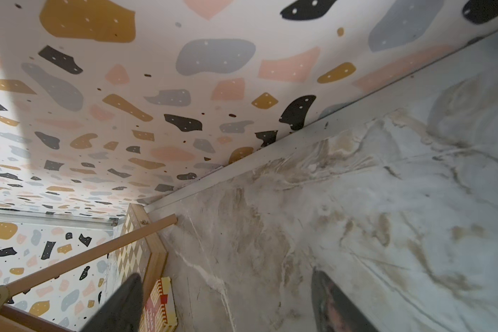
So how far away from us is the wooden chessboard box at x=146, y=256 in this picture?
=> 38.8 cm.
